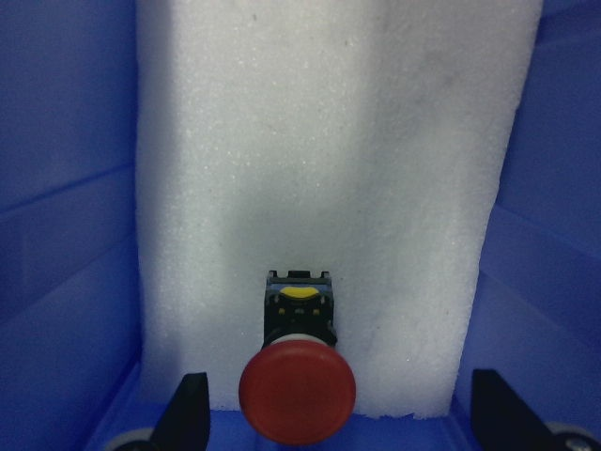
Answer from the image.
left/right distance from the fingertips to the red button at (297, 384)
left: 1.4 cm
